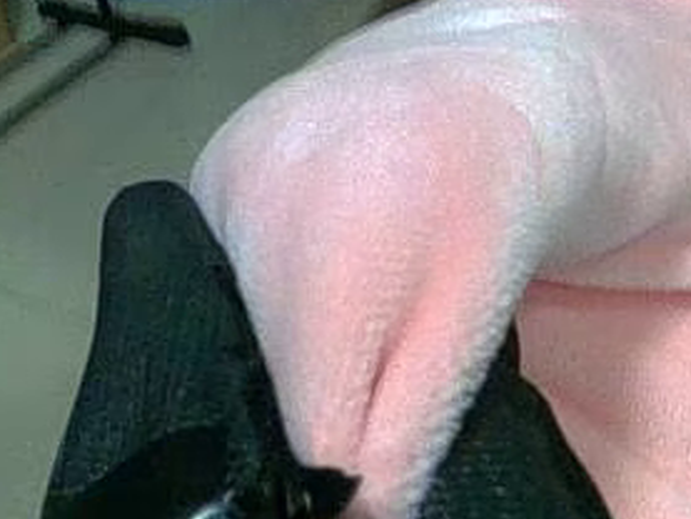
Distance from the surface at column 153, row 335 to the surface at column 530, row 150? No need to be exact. 3 cm.
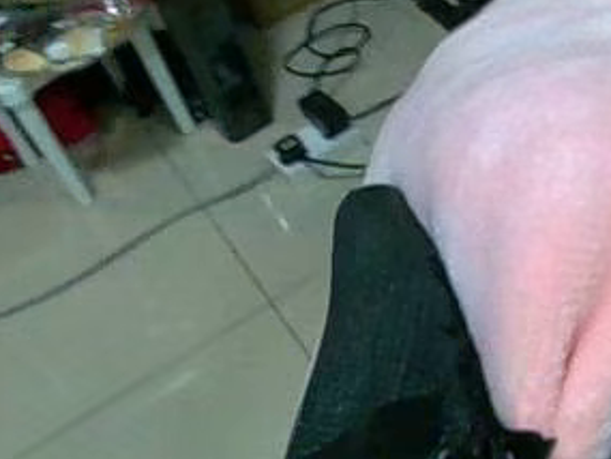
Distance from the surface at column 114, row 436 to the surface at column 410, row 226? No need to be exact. 105 cm.
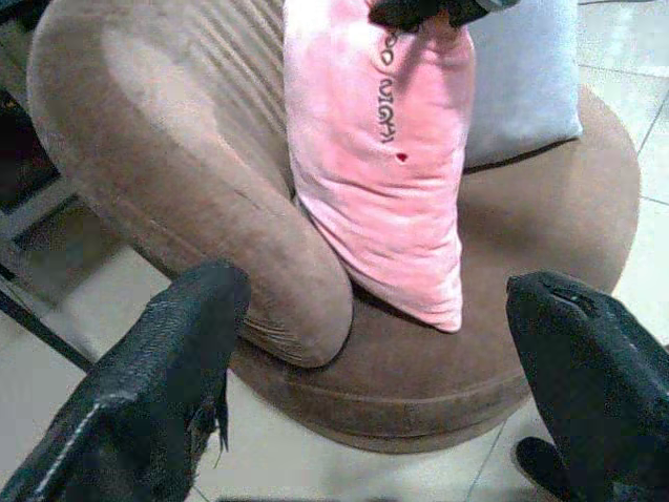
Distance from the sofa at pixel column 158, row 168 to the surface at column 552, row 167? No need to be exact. 54 cm.
